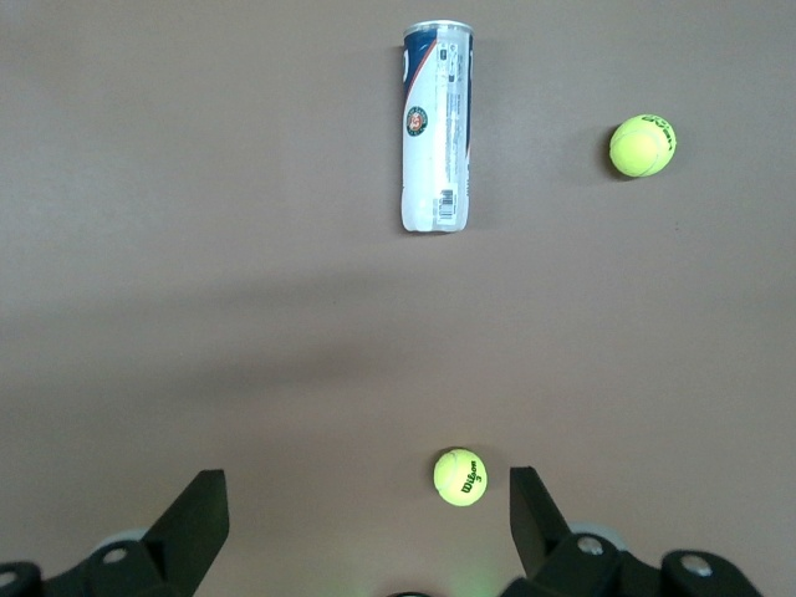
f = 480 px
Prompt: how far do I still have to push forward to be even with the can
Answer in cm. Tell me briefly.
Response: About 35.9 centimeters along the axis.

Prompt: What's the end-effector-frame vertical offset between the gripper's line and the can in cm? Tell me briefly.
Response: Estimate: 19.9 centimeters up.

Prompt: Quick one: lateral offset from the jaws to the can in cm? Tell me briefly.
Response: Probably 5.2 centimeters to the right.

